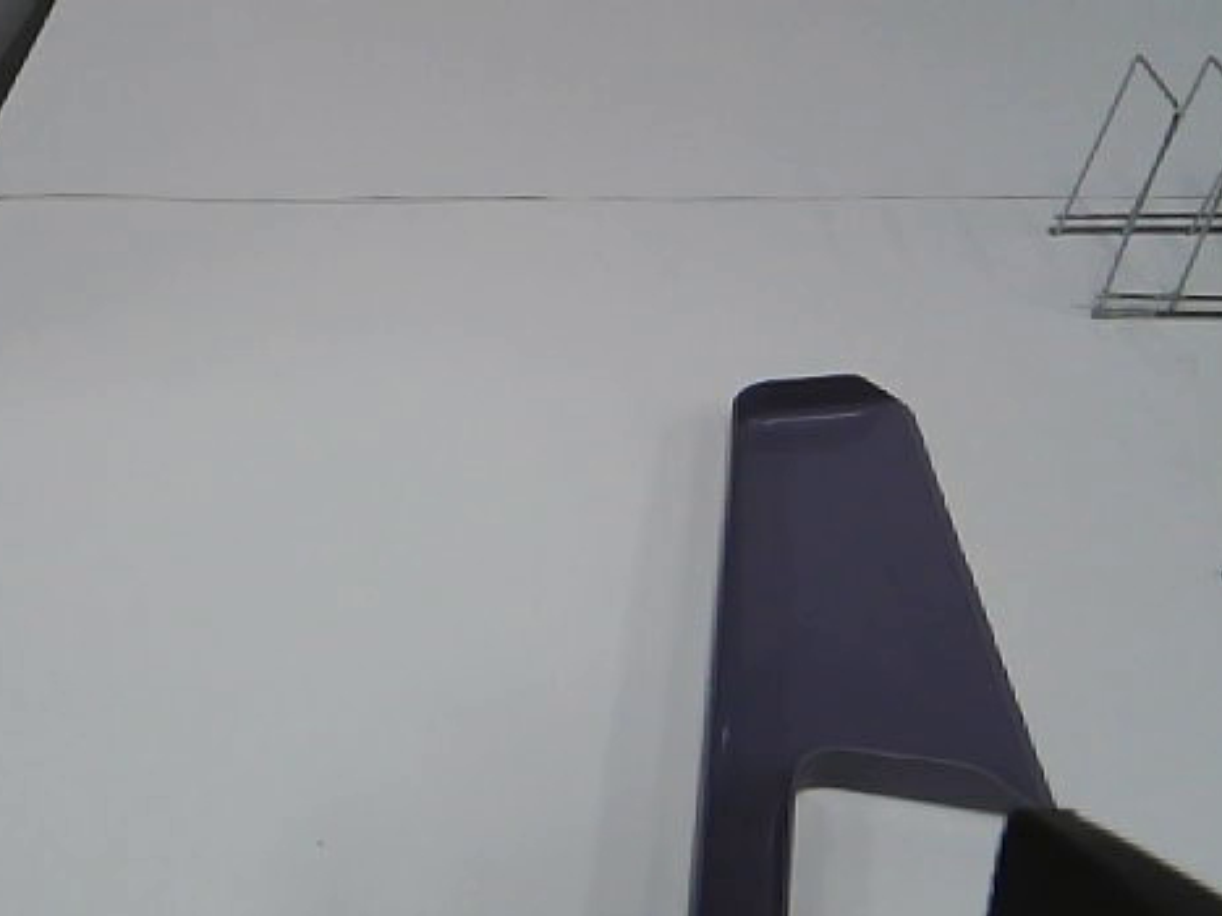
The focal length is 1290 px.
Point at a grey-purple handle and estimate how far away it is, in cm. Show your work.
Pixel: (862, 679)
Opposite edges: (704, 774), (1048, 805)
Size in pixels = √((1048 − 704)² + (805 − 774)²) = 345 px
Actual size ≈ 11.5 cm
Depth = focal length × actual size / size in pixels = 1290 × 11.5 / 345 = 43.0 cm
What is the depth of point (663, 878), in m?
0.419
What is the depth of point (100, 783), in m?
0.447
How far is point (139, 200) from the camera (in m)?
0.696
